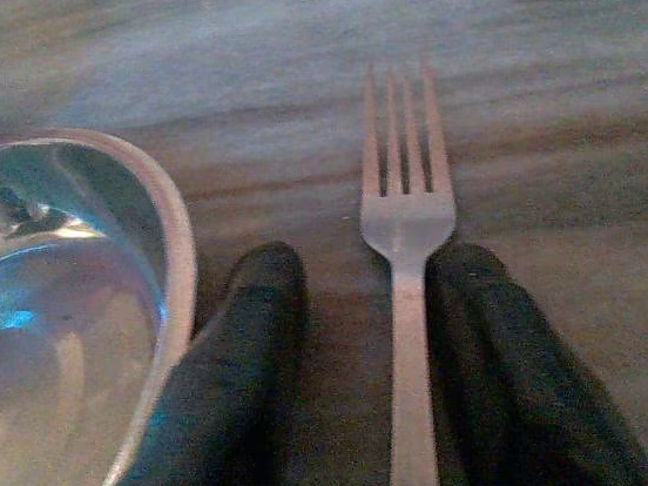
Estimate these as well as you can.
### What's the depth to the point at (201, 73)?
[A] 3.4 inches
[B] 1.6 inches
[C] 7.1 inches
[C]

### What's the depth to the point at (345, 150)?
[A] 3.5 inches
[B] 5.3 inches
[B]

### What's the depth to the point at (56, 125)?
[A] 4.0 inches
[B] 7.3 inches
[B]

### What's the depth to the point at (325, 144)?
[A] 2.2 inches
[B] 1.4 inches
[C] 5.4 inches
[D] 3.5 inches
[C]

